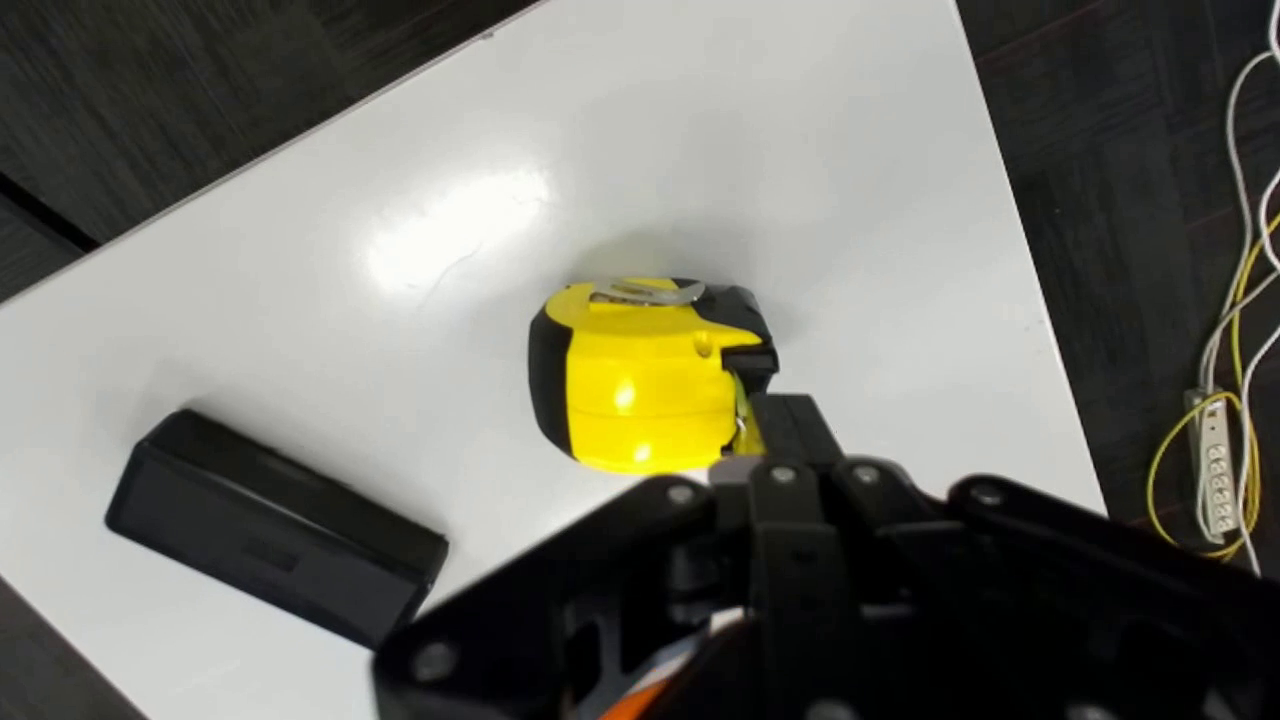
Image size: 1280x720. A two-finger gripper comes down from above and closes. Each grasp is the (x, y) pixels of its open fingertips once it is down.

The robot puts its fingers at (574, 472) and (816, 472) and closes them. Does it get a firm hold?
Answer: No

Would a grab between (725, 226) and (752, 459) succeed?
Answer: Yes

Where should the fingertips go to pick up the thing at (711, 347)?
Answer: [[585, 481], [641, 229]]

